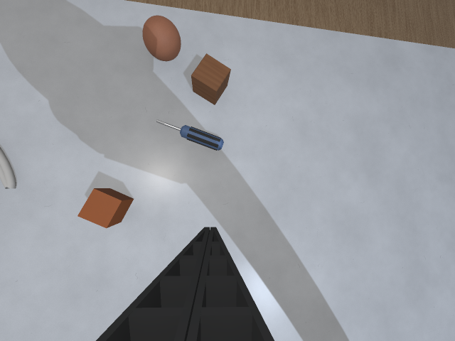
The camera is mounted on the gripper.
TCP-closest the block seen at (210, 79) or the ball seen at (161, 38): the block
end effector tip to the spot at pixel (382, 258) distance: 263 millimetres
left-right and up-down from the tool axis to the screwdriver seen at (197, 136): left: 20 millimetres and up: 81 millimetres
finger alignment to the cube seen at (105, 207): left: 106 millimetres and up: 10 millimetres
